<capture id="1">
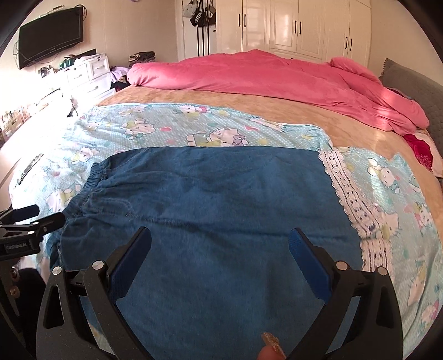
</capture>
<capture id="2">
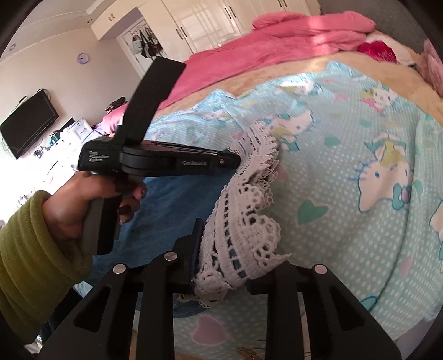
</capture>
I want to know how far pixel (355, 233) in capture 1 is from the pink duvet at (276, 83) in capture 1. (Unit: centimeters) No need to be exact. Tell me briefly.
It's about 61 cm.
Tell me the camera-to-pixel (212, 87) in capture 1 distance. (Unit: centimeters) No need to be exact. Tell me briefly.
It's about 61 cm away.
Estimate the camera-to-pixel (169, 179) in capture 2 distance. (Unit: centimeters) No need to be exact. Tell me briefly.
Close to 24 cm.
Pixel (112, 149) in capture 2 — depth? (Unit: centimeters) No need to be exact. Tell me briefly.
It's 11 cm away.
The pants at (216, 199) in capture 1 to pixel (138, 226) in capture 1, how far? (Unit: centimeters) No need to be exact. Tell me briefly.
Roughly 11 cm in a straight line.
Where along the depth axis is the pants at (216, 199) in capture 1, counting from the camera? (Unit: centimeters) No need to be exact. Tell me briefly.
I'd estimate 22 cm.
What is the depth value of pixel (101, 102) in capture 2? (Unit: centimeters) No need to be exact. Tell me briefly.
Looks like 193 cm.
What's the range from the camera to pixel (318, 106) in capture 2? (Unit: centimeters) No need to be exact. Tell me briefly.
Somewhere near 23 cm.
